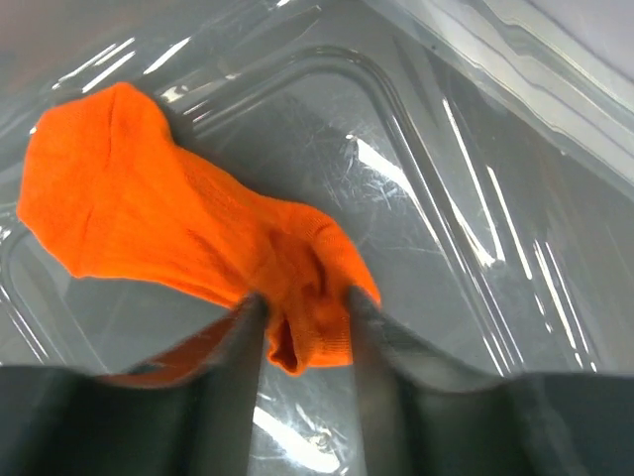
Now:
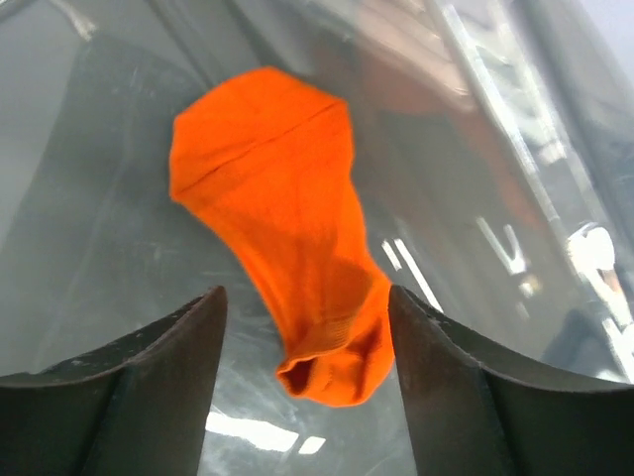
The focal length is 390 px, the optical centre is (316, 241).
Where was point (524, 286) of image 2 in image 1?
out of view
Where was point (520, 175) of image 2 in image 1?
out of view
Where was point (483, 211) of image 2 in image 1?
out of view
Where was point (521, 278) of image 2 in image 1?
out of view
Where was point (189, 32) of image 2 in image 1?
[402, 134]
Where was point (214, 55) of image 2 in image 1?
[422, 158]
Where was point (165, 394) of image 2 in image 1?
on the gripper
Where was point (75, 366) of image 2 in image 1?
on the gripper
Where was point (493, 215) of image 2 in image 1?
out of view
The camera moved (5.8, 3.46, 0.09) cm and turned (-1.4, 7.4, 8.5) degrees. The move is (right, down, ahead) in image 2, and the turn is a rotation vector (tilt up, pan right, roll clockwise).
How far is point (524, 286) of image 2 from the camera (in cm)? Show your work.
In image 1: out of view, so can't triangulate
Depth ≈ 19.7 cm
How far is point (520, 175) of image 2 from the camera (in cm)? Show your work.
In image 1: out of view, so can't triangulate
Depth ≈ 18.5 cm
